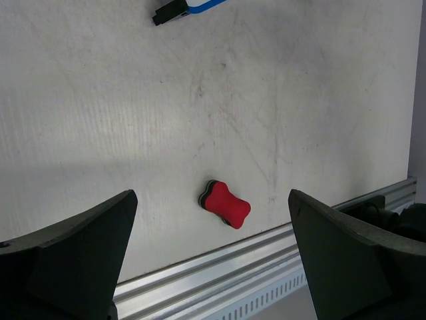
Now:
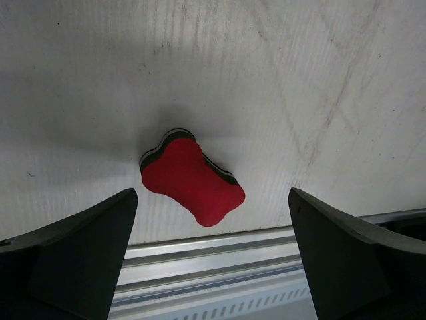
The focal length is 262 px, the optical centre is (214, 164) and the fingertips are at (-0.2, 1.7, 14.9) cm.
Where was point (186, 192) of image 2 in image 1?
[224, 209]
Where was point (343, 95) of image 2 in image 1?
[277, 147]
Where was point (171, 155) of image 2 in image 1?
[216, 190]
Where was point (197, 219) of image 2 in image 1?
[231, 224]
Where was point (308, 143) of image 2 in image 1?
[270, 175]
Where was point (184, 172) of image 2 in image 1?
[222, 198]
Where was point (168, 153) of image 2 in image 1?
[214, 190]
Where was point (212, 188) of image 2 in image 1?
[236, 204]
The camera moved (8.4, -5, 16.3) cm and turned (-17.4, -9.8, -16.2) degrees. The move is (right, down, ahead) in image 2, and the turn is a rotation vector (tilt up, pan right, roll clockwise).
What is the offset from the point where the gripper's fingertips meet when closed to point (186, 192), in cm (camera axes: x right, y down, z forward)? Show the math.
Match in image 1: (224, 209)
Lens distortion: small
Without the rotation = (224, 209) rotated by (17.4, 9.8, 16.2) degrees = (267, 137)
Shift in x = 267 - 186 = 81 px
Pixels from centre = 267 - 214 = 53 px
Depth = (focal length · move right - pixels from centre · move ahead) / shift = (262 · 8.4 - 53 · 16.3) / 81 = (2200.8 - 863.9) / 81 = 1336.9 / 81 = 16.5 cm
Right of the camera = (x - centre x) · depth / focal length = (186 - 214) · 16.5 / 262 = -1.8 cm
Down from the camera = (y - centre y) · depth / focal length = (192 - 164) · 16.5 / 262 = 1.8 cm
Offset = (right, down, depth) - fingertips = (-1.8, 1.8, 16.5) - (-0.2, 1.7, 14.9) = (-1.6, 0.1, 1.6) cm
Is that point where the fingertips would close? maybe
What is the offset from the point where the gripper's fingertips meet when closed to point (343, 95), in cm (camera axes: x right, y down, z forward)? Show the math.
Match in image 1: (277, 147)
Lens distortion: small
Without the rotation = (277, 147) rotated by (17.4, 9.8, 16.2) degrees = (347, 88)
Shift in y = 88 - 95 = -7 px, too small to triangulate
Depth ≈ 19.2 cm
Right of the camera = (x - centre x) · depth / focal length = (343 - 214) · 19.2 / 262 = 9.5 cm
Down from the camera = (y - centre y) · depth / focal length = (95 - 164) · 19.2 / 262 = -5.1 cm
Offset = (right, down, depth) - fingertips = (9.5, -5.1, 19.2) - (-0.2, 1.7, 14.9) = (9.7, -6.8, 4.3) cm
Is that point where the fingertips would close? no
